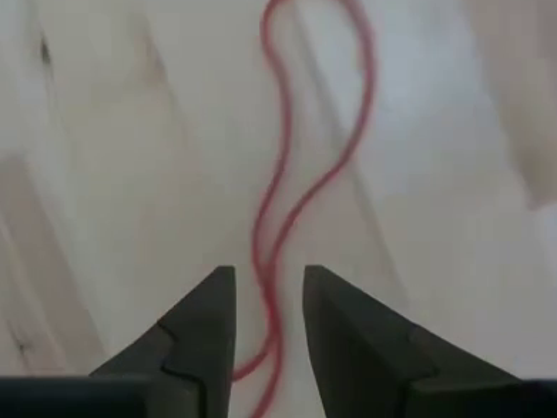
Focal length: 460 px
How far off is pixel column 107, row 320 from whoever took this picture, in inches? 5.7
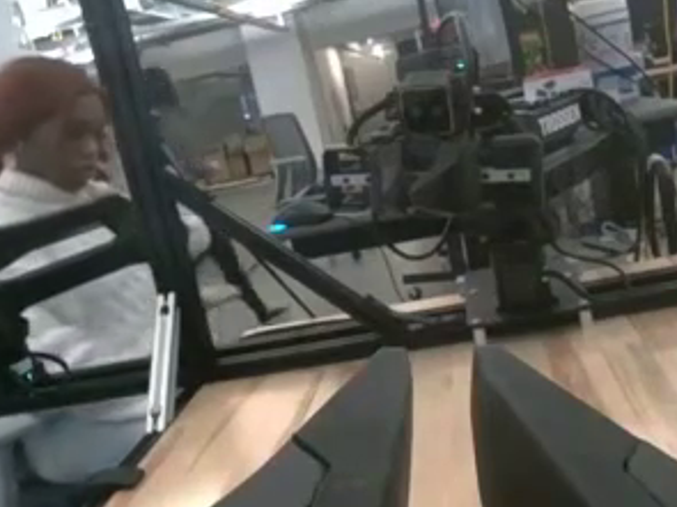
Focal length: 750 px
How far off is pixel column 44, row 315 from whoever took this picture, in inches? 36.4
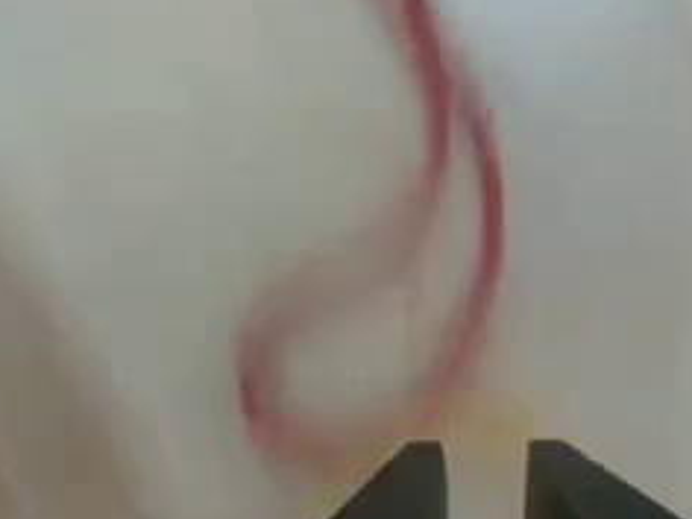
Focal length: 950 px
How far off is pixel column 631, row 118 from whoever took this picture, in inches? 5.0
